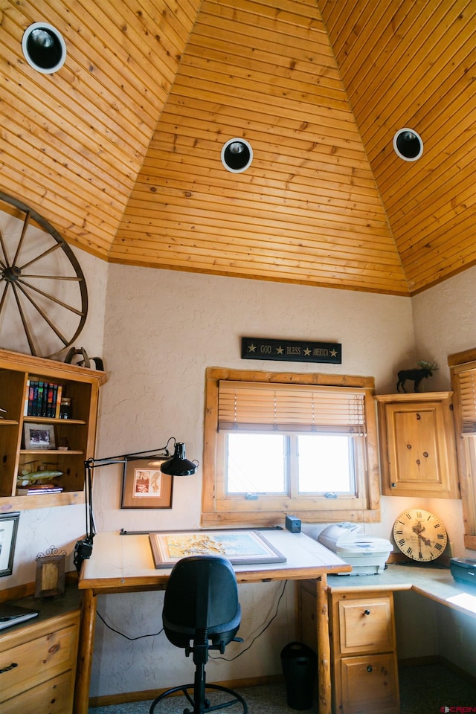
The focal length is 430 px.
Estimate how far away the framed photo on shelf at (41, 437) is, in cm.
293.2
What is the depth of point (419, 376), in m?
3.840
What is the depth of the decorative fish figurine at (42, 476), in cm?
281.6
